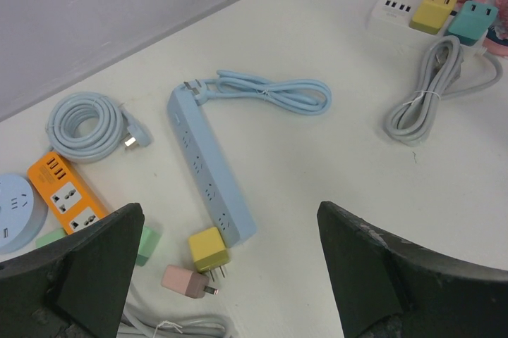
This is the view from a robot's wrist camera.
How far forward until the jaws are level with the teal plug located at x=149, y=239, in centimetres?
The teal plug located at x=149, y=239 is 9.1 centimeters ahead.

What depth does the camera see the yellow plug located at x=205, y=242 at, in centimetres?
Somewhere near 36.6 centimeters.

Exercise: find the lateral displacement from the fingertips to the teal plug located at x=149, y=239. In centimetres, please.
I'd say 10.1 centimeters to the left.

How far do I need to slide sideways to line up with the yellow plug located at x=205, y=242, in centimetres?
3.2 centimeters to the left.

